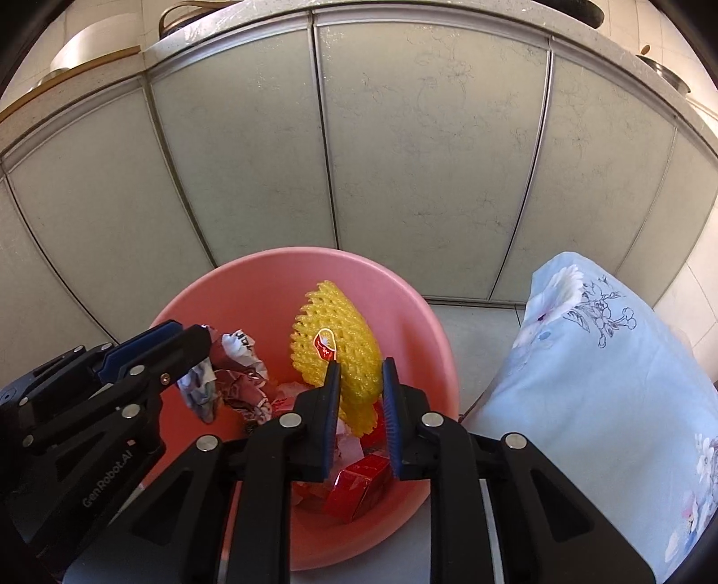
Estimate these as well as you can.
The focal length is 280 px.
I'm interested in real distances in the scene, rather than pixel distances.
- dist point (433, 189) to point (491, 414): 46 cm.
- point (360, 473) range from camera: 17 cm.
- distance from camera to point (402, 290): 18 cm.
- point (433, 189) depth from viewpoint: 49 cm.
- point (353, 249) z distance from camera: 63 cm.
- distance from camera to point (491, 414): 13 cm.
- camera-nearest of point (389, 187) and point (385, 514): Point (385, 514).
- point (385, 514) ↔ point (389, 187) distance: 51 cm.
